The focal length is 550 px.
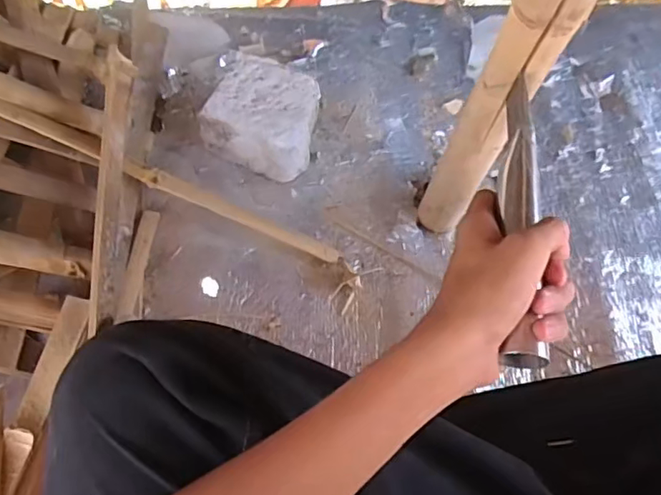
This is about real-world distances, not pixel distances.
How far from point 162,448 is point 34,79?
20.04 inches

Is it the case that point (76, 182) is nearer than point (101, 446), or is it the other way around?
point (101, 446)

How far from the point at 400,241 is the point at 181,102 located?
35.3 cm

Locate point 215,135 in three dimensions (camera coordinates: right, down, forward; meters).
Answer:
(-0.140, -0.136, 0.657)

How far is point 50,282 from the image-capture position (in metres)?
0.57

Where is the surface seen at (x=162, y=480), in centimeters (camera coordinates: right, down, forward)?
(-10.6, 14.6, 34.0)

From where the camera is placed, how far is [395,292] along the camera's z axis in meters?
0.63

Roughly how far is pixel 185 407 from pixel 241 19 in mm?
638

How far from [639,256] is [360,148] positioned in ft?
1.11

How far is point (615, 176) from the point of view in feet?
2.34

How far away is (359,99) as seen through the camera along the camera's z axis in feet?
2.47

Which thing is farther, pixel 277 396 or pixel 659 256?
pixel 659 256

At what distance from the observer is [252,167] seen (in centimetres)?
67.2

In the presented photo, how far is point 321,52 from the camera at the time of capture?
2.563 feet

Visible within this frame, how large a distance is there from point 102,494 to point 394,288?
382mm

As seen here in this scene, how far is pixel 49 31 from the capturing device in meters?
0.67

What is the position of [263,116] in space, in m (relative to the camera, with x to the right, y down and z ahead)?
(-0.079, -0.153, 0.635)

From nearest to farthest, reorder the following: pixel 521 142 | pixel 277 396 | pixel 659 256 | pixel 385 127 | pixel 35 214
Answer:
1. pixel 277 396
2. pixel 521 142
3. pixel 35 214
4. pixel 659 256
5. pixel 385 127

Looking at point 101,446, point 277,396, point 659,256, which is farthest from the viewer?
point 659,256

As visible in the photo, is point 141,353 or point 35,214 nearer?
point 141,353

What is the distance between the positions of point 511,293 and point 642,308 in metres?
0.36

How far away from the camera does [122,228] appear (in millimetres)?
585

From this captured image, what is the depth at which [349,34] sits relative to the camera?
814mm
